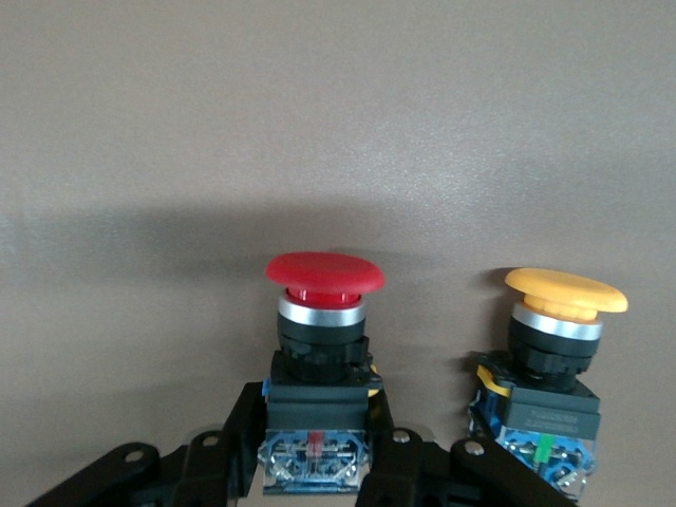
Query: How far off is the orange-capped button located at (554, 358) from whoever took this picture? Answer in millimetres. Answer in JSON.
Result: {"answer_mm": 137}
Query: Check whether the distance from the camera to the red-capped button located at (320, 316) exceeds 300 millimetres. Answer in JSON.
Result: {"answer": false}
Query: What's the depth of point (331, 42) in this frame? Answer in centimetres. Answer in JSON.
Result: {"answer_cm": 15.0}
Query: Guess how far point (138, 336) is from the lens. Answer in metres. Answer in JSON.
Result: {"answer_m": 0.162}
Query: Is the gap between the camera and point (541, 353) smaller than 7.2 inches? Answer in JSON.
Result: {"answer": true}
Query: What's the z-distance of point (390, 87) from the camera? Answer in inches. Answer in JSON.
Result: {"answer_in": 6.0}
